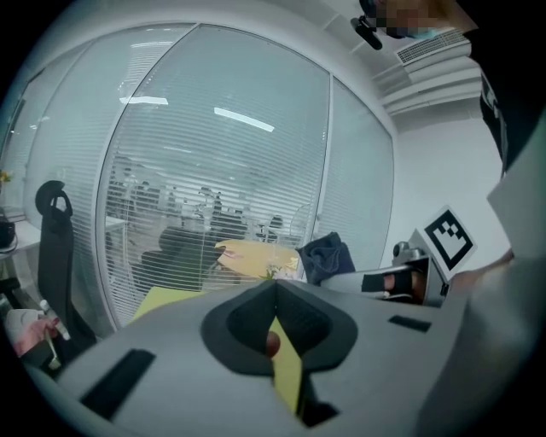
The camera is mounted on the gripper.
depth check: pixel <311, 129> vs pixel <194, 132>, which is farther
pixel <311, 129>
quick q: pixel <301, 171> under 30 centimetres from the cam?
no
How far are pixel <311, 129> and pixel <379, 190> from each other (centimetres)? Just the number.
81.6
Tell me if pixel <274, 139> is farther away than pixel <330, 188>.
no
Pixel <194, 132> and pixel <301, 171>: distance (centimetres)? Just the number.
51.9
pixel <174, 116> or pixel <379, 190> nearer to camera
pixel <174, 116>
